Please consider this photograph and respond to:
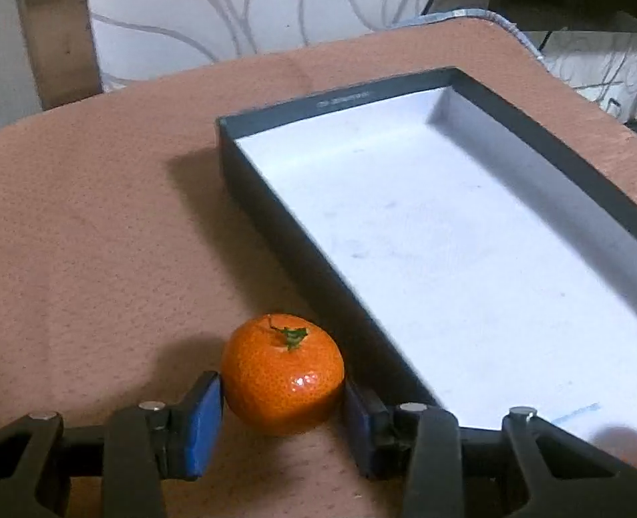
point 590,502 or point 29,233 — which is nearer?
point 590,502

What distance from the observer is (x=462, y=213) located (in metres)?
0.27

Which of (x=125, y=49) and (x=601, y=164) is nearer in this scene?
(x=601, y=164)

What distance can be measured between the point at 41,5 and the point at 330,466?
37.9cm

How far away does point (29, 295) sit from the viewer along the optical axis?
0.21 meters

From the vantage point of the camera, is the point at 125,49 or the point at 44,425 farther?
the point at 125,49

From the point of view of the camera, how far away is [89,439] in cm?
9.1

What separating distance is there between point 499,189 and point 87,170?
25.3 cm

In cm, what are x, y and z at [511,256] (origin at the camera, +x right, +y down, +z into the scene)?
(10.3, -0.2, 25.2)

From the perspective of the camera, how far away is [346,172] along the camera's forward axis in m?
0.29

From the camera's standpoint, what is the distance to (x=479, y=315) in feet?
0.73

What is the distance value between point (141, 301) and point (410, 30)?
0.41 m

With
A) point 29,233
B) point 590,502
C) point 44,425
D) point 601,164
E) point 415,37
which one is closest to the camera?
point 590,502

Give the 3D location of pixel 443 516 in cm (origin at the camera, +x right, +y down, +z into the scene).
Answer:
(1.9, 3.8, 6.5)

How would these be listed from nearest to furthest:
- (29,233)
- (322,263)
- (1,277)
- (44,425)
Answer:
(44,425), (322,263), (1,277), (29,233)

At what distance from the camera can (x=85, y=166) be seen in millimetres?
284

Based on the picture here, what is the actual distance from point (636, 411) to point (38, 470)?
0.23 metres

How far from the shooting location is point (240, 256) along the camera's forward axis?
24.1cm

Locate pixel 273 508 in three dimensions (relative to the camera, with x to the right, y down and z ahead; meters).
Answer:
(-0.015, 0.088, 0.160)

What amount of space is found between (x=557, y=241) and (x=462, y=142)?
0.10 m

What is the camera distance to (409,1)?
0.56 meters

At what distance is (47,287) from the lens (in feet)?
0.71

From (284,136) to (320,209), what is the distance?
0.05m
